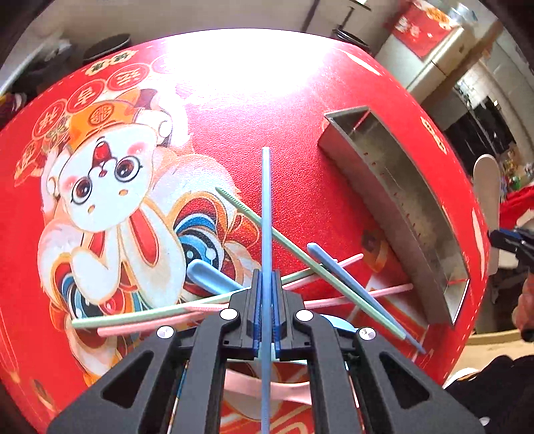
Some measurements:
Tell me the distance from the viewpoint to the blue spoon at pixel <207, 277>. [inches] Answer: 5.3
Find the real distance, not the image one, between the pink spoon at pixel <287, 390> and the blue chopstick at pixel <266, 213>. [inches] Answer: 5.1
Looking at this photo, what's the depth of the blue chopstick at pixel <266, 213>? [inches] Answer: 5.2
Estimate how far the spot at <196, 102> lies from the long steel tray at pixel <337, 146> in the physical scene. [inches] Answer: 6.4
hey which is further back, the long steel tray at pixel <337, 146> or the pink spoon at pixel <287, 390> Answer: long steel tray
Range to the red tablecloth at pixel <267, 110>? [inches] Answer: 8.4
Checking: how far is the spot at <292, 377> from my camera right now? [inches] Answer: 5.1
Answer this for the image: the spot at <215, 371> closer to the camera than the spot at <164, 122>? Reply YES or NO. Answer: YES.
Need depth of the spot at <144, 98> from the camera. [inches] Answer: 7.2
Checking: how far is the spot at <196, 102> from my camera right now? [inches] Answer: 7.7
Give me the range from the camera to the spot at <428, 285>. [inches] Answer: 6.3
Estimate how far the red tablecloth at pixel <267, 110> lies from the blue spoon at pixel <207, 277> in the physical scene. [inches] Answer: 7.5
